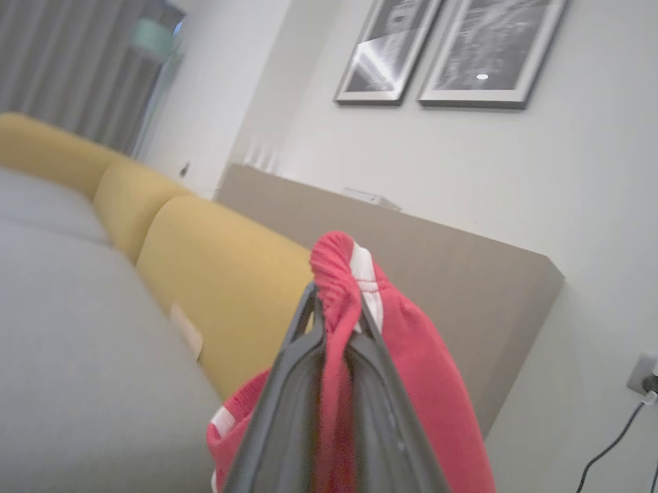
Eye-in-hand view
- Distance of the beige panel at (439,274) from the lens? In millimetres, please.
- 824 mm.
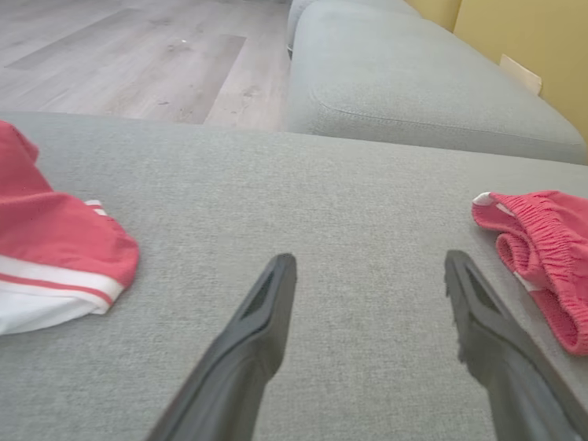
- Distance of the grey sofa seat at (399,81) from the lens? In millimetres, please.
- 678 mm.
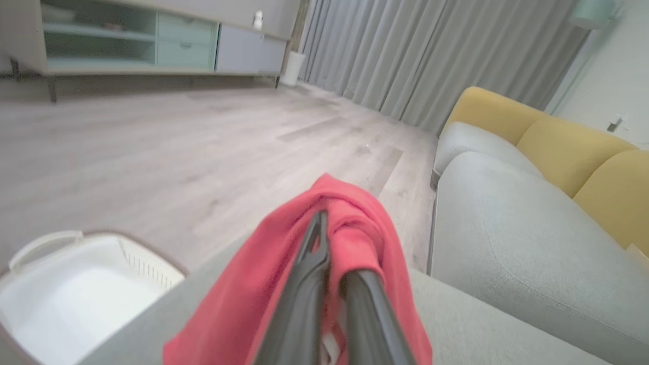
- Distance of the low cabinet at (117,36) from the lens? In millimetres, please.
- 1379 mm.
